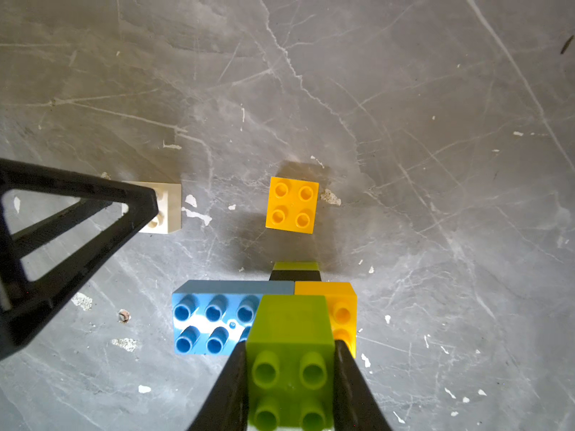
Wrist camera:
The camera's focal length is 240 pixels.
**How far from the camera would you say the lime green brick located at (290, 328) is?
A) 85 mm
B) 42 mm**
A

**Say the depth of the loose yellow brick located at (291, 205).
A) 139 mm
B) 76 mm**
A

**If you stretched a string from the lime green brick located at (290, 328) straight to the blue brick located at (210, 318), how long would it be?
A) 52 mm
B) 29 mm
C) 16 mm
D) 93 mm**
A

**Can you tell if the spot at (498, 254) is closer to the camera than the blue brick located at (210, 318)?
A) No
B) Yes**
A

